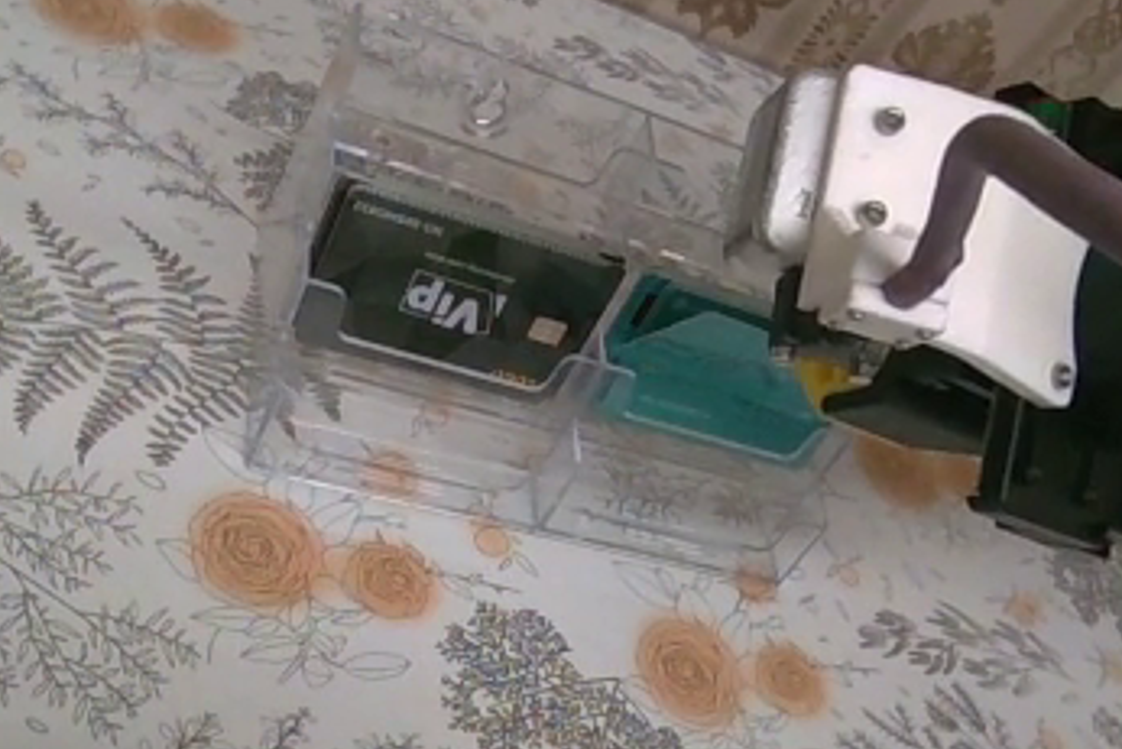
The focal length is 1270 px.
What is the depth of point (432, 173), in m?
0.375
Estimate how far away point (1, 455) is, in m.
0.348
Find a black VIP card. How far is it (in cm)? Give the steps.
Pixel: (452, 293)
Edges: (312, 250), (592, 333)
Span in the image = √((592 − 312)² + (333 − 250)²) = 292 px
Real span ≈ 9.2 cm
Depth = focal length × real span / span in the image = 1270 × 9.2 / 292 = 40.0 cm
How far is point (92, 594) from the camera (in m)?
0.337
